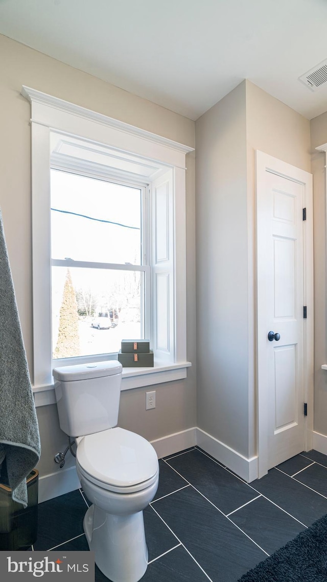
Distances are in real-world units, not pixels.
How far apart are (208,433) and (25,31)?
2704 millimetres

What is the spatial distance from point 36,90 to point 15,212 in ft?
2.19

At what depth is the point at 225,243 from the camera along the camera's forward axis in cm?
196

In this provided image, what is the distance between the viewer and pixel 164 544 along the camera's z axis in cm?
133

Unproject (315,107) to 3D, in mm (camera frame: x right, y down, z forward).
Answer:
(1110, -1340, 2076)

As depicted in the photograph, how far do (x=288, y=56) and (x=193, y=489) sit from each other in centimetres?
261

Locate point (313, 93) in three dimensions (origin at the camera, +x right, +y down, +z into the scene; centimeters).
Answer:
(102, -135, 193)

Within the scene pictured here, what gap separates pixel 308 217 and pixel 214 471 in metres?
1.94

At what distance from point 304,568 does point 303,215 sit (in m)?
2.04

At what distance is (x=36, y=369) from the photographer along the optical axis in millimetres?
1585

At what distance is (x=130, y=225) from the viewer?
2.28 meters

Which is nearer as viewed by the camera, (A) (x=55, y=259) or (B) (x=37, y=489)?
(B) (x=37, y=489)

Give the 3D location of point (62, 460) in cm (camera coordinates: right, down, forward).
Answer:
(-58, 97, 163)

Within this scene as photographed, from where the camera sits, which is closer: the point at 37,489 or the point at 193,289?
the point at 37,489

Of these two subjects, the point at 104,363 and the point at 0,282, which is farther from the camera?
the point at 104,363

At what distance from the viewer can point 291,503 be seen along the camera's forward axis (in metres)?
1.60

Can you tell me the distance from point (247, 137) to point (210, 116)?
46 cm

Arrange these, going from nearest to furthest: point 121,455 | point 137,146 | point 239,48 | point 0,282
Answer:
1. point 0,282
2. point 121,455
3. point 239,48
4. point 137,146

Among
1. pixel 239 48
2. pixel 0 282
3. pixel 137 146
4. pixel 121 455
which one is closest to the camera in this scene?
pixel 0 282

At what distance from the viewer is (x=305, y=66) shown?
67.7 inches

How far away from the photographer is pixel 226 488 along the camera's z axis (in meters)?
1.72

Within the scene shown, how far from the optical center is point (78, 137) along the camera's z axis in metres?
1.72

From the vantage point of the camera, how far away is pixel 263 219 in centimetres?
186
